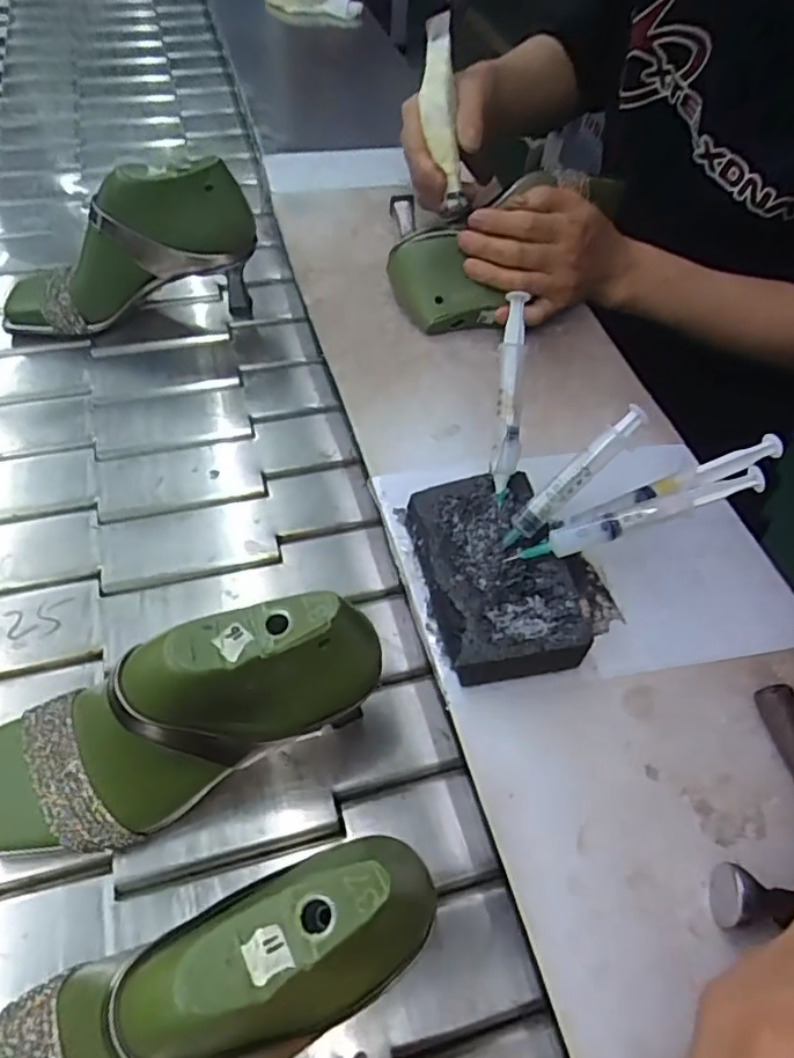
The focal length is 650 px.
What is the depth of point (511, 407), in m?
0.408
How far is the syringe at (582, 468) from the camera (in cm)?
38.9
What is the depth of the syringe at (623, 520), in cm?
38.5
